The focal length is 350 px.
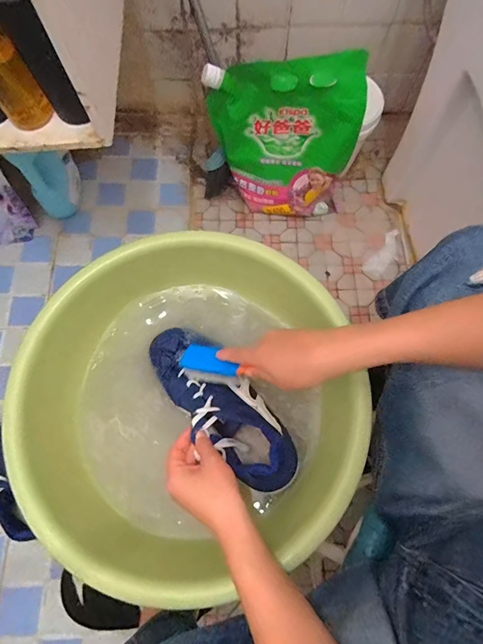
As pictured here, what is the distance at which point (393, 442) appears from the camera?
428 millimetres

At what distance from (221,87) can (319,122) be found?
18.4 centimetres

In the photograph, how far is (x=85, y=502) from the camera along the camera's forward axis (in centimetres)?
40.1

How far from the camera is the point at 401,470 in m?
0.414

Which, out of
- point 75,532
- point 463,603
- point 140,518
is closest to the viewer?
point 463,603

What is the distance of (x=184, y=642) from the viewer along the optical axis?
308 millimetres

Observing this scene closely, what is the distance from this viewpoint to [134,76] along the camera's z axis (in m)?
0.826

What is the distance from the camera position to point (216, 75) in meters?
0.592

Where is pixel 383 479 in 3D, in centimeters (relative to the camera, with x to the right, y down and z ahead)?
(17.6, 19.5, 43.8)

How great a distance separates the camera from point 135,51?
2.563 ft

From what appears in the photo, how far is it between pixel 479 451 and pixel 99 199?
0.868 metres

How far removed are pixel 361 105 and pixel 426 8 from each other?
0.888 feet

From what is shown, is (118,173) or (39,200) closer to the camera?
(39,200)

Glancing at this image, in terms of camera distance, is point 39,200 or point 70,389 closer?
point 70,389

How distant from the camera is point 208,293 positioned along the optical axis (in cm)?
54.7

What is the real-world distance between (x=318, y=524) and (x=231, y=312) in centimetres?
30.3

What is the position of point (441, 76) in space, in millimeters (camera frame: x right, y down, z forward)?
(335, -411, 594)

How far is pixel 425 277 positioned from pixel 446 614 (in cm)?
31.1

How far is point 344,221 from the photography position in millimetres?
859

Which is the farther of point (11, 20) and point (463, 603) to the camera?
point (11, 20)

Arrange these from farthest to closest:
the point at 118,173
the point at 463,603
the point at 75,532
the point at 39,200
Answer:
the point at 118,173 → the point at 39,200 → the point at 75,532 → the point at 463,603

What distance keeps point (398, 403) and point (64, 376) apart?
0.420 meters

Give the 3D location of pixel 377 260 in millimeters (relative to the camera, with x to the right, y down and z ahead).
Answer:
(315, -144, 824)
